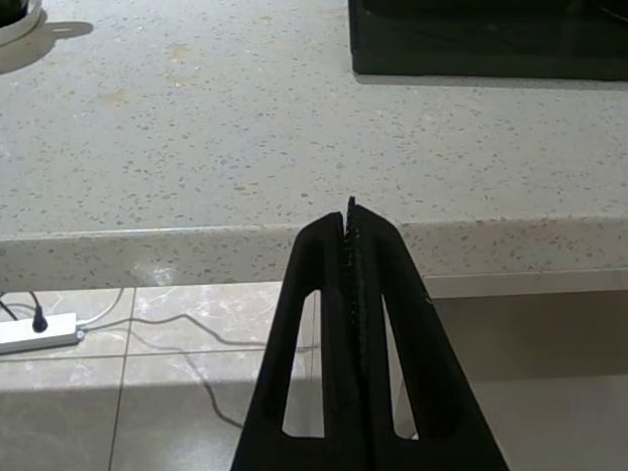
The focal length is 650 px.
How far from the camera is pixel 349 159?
1.201 ft

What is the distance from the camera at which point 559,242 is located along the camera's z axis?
340mm

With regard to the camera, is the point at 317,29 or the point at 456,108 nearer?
the point at 456,108

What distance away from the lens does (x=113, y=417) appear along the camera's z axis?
1.208 metres

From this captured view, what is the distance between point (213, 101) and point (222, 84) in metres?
0.021

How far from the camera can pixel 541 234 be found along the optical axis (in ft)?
1.102

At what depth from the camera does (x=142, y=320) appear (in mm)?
1359

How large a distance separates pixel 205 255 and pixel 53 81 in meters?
0.190

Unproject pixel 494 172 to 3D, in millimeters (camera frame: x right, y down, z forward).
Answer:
(97, -34, 359)

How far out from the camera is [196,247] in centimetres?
31.7

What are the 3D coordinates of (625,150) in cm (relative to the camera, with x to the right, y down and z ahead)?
(17.7, -4.8, 37.9)

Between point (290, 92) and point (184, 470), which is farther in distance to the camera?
point (184, 470)

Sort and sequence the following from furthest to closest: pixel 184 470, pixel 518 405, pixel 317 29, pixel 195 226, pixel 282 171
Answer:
pixel 184 470
pixel 518 405
pixel 317 29
pixel 282 171
pixel 195 226

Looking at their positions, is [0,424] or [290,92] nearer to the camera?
[290,92]

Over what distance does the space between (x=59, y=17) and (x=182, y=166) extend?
0.725ft

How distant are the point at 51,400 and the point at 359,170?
107.7 cm

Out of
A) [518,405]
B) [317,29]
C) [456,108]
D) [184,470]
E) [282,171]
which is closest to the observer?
[282,171]

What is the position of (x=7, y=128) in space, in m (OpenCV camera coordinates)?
(-0.183, -0.063, 0.380)

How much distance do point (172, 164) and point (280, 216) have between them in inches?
2.96

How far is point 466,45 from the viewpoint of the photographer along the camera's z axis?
0.459 meters

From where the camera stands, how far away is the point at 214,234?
12.45 inches

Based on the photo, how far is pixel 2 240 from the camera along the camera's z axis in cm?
30.5

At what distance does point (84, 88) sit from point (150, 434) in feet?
3.003
